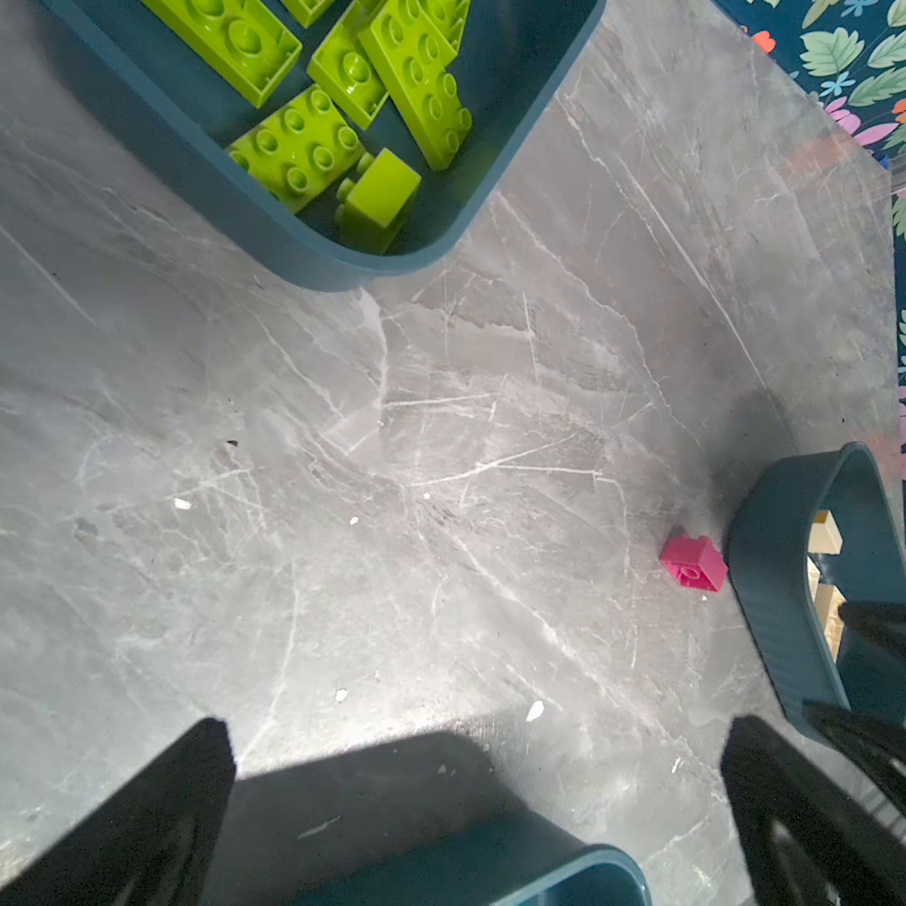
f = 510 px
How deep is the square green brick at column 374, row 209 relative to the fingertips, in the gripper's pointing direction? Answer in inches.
6.7 in

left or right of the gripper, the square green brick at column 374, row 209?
left

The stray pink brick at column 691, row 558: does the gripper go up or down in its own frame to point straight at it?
down

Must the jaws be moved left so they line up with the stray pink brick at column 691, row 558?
no

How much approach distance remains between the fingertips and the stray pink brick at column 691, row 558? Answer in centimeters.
21.9 cm

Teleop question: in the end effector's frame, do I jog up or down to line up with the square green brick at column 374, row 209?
up

